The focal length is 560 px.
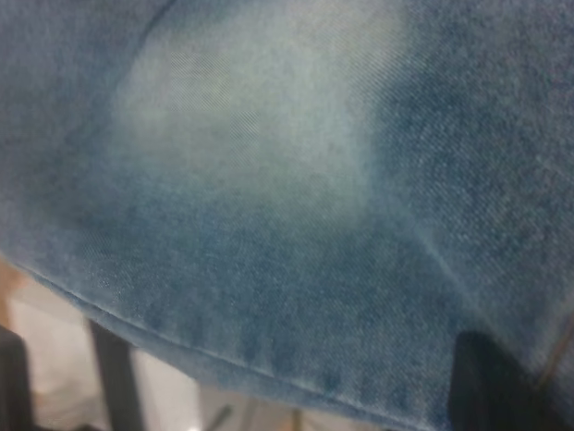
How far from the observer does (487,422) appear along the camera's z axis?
89 mm

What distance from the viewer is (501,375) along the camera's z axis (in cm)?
10.3

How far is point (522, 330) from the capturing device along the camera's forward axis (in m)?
0.117

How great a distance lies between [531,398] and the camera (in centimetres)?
9.6

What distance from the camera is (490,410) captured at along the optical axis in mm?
92

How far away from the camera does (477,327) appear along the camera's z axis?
12.2cm
